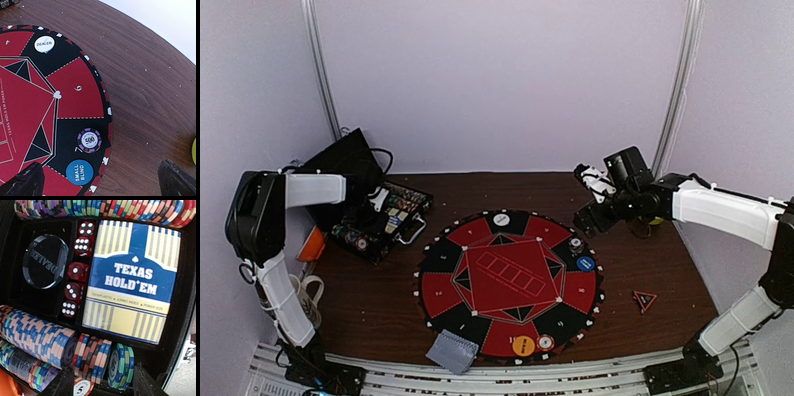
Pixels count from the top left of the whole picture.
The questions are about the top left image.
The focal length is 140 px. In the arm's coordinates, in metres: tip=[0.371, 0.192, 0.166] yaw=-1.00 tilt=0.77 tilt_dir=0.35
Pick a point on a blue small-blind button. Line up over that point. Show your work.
Blue small-blind button: at (79, 172)
Where the gripper would land: (83, 155)
Offset right in the picture ~ -0.007 m
Offset up in the picture ~ -0.030 m
Picture right, in the arm's axes = (cos(yaw), sin(yaw)) = (cos(-1.00), sin(-1.00)) = (0.540, -0.841)
Picture up, in the arm's axes = (-sin(yaw), cos(yaw)) = (0.841, 0.540)
Move = offset right * picture right + offset up * picture up = -0.007 * (0.540, -0.841) + (-0.030) * (0.841, 0.540) = (-0.029, -0.010) m
Target = tip + move = (0.371, 0.192) + (-0.029, -0.010) = (0.342, 0.182) m
Distance to move = sqrt((-0.029)**2 + (-0.010)**2) = 0.031 m
Lined up to begin with (within 0.02 m)? 0.031 >= 0.02, so no
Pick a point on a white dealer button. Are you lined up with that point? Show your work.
White dealer button: at (44, 44)
Where the gripper would land: (83, 155)
Offset right in the picture ~ -0.097 m
Offset up in the picture ~ 0.231 m
Picture right, in the arm's axes = (cos(yaw), sin(yaw)) = (cos(-1.00), sin(-1.00)) = (0.540, -0.841)
Picture up, in the arm's axes = (-sin(yaw), cos(yaw)) = (0.841, 0.540)
Move = offset right * picture right + offset up * picture up = -0.097 * (0.540, -0.841) + 0.231 * (0.841, 0.540) = (0.142, 0.206) m
Target = tip + move = (0.371, 0.192) + (0.142, 0.206) = (0.513, 0.398) m
Distance to move = sqrt(0.142**2 + 0.206**2) = 0.250 m
Lined up (within 0.02 m)? 0.250 >= 0.02, so no
